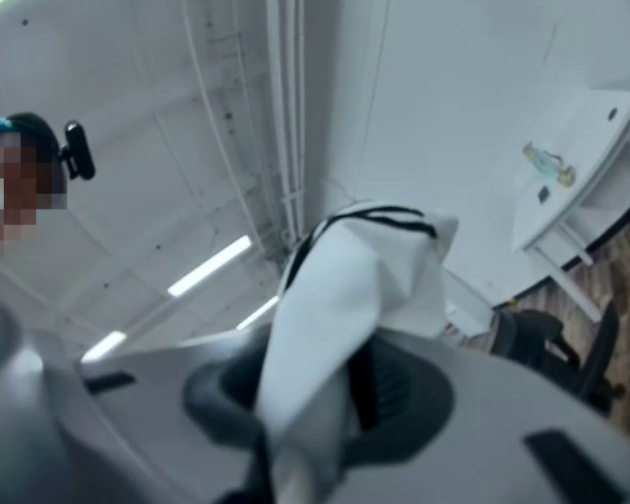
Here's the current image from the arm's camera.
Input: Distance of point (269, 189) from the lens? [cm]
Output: 276.0 cm.
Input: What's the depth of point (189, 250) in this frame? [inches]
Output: 115.1 in.
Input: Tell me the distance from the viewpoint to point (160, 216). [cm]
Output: 227.4 cm.
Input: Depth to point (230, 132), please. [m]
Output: 2.240 m.
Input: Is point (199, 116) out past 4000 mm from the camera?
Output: No.
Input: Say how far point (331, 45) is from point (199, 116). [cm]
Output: 171.4 cm.
